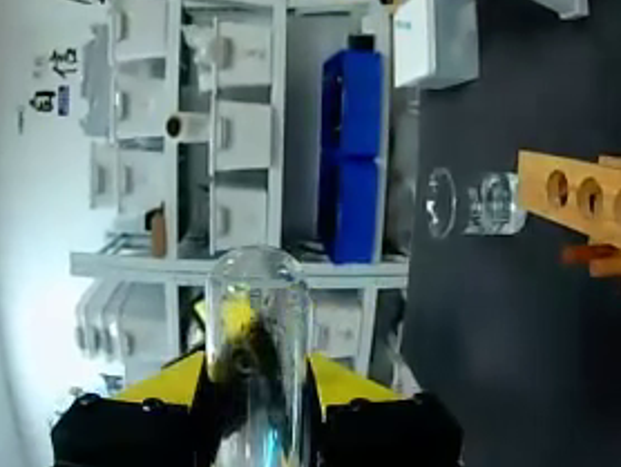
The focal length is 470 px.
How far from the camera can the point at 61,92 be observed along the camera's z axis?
2.165 m

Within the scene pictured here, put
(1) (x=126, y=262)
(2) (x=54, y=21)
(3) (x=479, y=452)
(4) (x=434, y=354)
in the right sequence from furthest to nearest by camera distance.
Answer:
(2) (x=54, y=21), (1) (x=126, y=262), (4) (x=434, y=354), (3) (x=479, y=452)

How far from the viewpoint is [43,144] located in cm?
222.2

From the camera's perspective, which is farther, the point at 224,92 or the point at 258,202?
the point at 258,202

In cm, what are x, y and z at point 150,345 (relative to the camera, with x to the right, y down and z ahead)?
(-70.1, 51.1, 198.5)

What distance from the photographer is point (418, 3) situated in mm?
486

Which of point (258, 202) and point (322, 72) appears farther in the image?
point (322, 72)

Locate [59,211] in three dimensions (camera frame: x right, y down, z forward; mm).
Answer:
(-1366, -101, 2316)

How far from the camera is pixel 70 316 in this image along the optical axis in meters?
2.466

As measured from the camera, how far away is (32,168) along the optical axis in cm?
225.0

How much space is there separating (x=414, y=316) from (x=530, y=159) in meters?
0.498

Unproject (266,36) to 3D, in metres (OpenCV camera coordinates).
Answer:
(-0.161, -0.766, 1.725)

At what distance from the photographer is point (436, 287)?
2.084ft

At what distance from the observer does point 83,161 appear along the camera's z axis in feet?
7.423

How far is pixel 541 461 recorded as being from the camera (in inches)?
13.53

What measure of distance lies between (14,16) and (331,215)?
6.719 ft

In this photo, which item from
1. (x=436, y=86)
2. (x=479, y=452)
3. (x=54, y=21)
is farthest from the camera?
(x=54, y=21)

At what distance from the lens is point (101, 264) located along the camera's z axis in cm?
184.7

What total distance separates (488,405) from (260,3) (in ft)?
6.845

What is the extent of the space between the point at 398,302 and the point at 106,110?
1.760 m

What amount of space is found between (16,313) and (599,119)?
2.992 metres

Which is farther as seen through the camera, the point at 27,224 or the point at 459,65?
the point at 27,224

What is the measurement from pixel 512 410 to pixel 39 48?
8.626 feet
